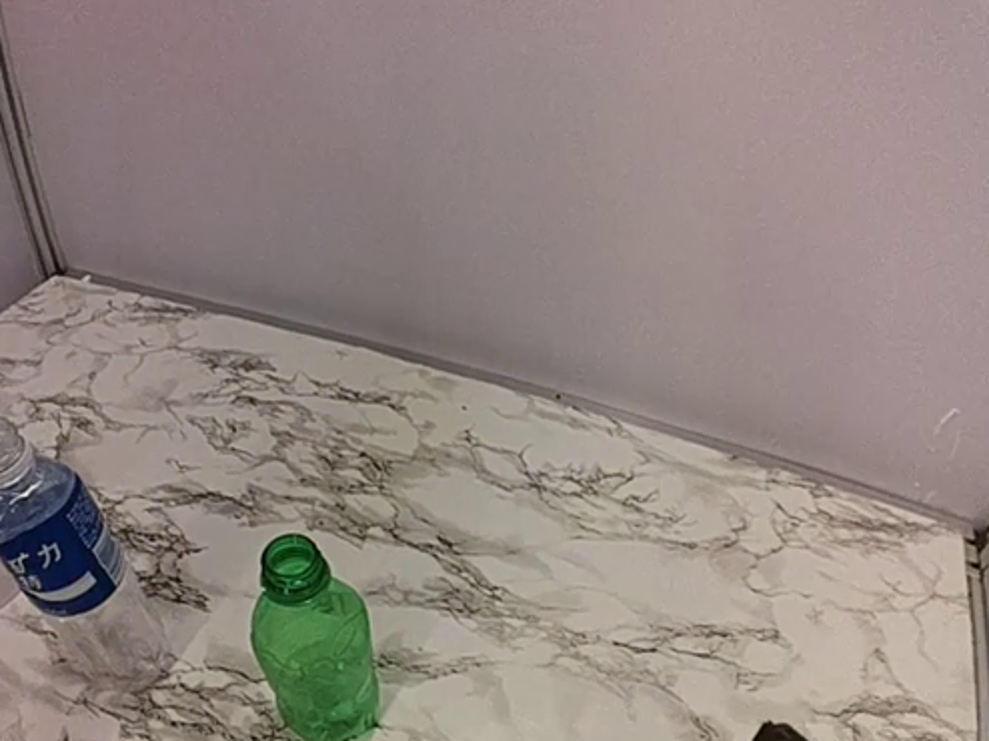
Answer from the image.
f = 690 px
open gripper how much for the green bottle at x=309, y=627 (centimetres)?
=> 5.9 centimetres
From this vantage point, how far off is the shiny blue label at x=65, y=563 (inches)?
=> 12.4 inches
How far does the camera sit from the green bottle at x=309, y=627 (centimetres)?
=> 30.7 centimetres
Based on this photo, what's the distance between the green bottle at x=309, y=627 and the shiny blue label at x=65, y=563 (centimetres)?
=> 13.2 centimetres
